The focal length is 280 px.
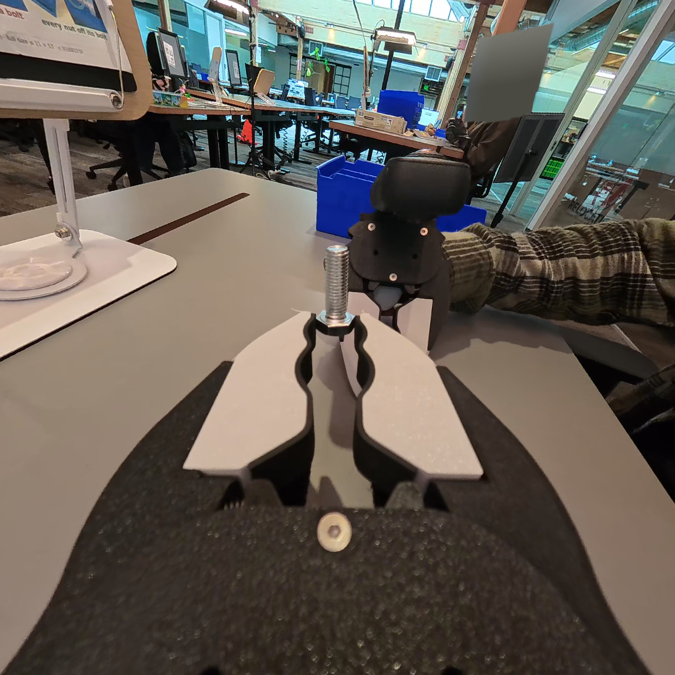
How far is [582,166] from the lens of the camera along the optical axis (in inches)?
126.66

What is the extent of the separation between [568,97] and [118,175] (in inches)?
220.73

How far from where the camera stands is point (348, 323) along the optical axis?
0.127m

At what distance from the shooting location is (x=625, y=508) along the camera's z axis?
20.6cm

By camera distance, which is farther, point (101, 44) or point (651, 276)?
point (651, 276)

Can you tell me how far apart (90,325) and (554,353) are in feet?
1.640

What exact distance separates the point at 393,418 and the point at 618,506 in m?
0.252

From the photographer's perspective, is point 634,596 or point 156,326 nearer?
point 634,596

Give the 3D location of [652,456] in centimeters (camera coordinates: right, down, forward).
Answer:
(33.5, 12.7, 30.1)

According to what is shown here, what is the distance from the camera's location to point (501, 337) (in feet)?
1.171

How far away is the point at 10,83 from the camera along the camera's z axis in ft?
0.640

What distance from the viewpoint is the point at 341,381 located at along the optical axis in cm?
25.4

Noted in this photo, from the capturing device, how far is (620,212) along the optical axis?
264.7 cm

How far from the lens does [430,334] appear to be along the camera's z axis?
0.224 metres

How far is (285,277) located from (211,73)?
3063 mm

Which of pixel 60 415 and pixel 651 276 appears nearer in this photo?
pixel 60 415

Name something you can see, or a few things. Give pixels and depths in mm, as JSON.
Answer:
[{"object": "plaid sleeve", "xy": [547, 270], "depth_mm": 335}, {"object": "dark strip", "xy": [190, 219], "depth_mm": 470}, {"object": "silver bolt", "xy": [336, 281], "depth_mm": 118}, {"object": "blue bin", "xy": [347, 197], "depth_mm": 474}]

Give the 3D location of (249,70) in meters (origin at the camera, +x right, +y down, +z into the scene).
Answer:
(-0.981, -2.979, 3.155)
